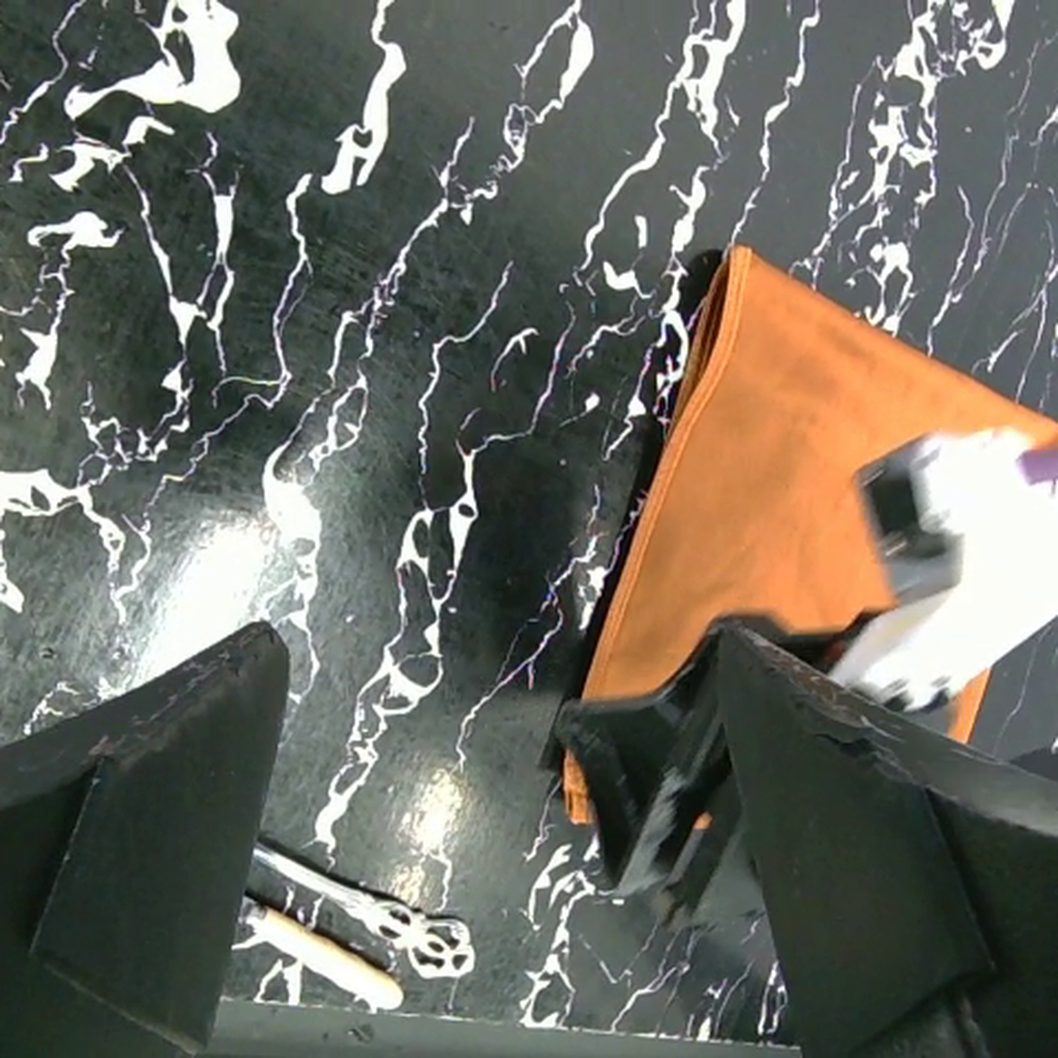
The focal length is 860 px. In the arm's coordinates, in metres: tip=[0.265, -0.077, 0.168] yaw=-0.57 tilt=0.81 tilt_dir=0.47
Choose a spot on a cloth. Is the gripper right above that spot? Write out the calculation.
Cloth: pixel (796, 395)
Where the gripper would land: (289, 512)
Offset right in the picture ≈ 0.223 m
Offset up in the picture ≈ 0.037 m
Picture right, in the arm's axes = (cos(yaw), sin(yaw)) = (cos(-0.57), sin(-0.57)) = (0.842, -0.540)
Picture up, in the arm's axes = (-sin(yaw), cos(yaw)) = (0.540, 0.842)
Move = offset right × picture right + offset up × picture up = 0.223 × (0.842, -0.540) + 0.037 × (0.540, 0.842) = (0.208, -0.089) m
New position = tip + move = (0.265, -0.077) + (0.208, -0.089) = (0.473, -0.166) m
Distance to move = √(0.208² + (-0.089)²) = 0.226 m
Lined up (within 0.02 m)? 0.226 ≥ 0.02, so no
